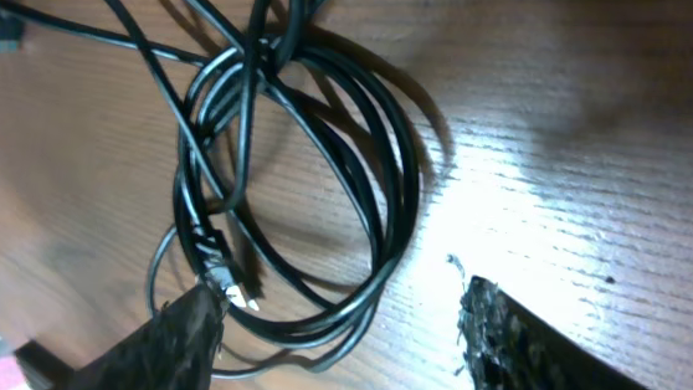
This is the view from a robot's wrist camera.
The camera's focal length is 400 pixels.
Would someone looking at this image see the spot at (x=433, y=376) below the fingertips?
yes
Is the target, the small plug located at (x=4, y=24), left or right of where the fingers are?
left
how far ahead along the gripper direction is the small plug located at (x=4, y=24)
15.8cm
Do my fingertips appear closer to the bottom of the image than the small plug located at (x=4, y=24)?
yes
